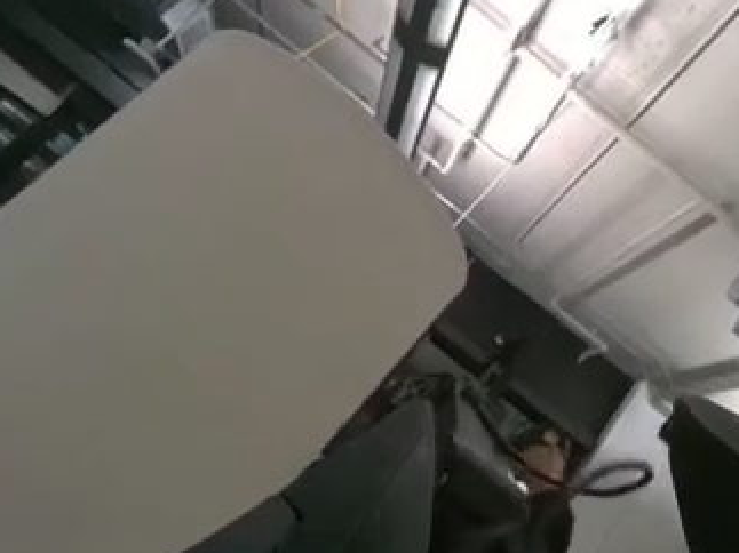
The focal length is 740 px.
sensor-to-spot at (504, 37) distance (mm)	3225
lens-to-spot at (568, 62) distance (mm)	3073
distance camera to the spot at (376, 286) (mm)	296
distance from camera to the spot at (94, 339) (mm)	264
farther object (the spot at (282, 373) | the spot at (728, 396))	spot at (728, 396)
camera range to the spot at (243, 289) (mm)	276
